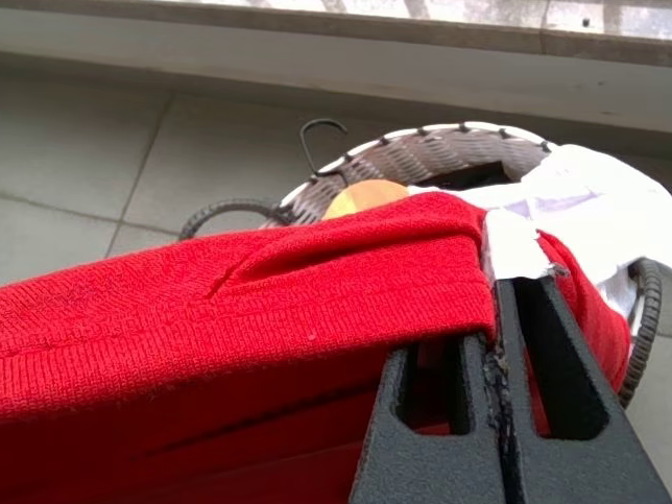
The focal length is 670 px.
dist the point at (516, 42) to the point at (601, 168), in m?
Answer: roughly 0.25 m
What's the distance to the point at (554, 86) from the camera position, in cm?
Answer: Maybe 79 cm.
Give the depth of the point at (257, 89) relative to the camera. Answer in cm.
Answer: Maybe 111 cm.
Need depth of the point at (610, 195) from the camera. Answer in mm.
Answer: It's about 524 mm away.
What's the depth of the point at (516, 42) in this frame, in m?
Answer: The camera is 0.72 m from the point at (516, 42).
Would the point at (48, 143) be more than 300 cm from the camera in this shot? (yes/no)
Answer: no
